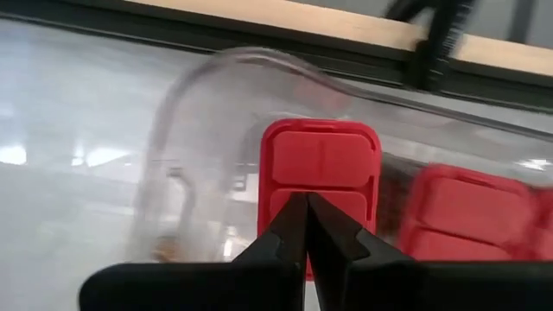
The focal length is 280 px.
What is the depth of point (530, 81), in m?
0.18
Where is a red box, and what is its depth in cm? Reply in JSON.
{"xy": [320, 174], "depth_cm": 11.2}
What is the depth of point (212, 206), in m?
0.20
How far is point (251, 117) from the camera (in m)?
0.19
